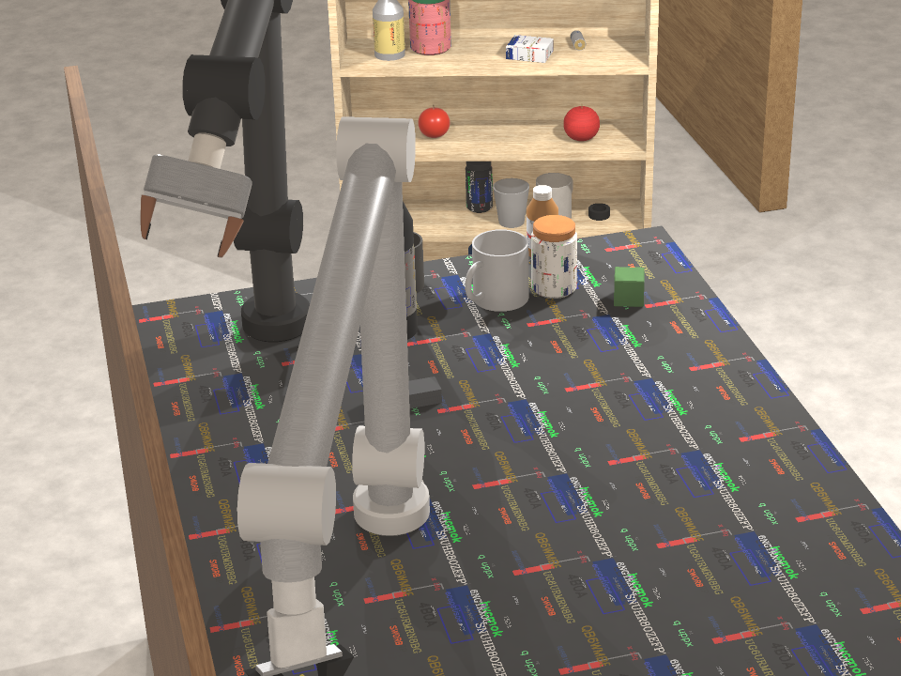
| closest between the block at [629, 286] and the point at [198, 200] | The point at [198, 200]. |
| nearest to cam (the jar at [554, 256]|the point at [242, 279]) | The jar at [554, 256]. |
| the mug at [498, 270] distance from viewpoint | 2.80 meters. |
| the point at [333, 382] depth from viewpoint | 1.86 meters. |
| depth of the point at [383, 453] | 2.31 meters. |
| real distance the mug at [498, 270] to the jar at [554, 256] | 0.09 meters. |
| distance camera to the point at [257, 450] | 2.53 meters. |
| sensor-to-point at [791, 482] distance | 2.43 meters. |
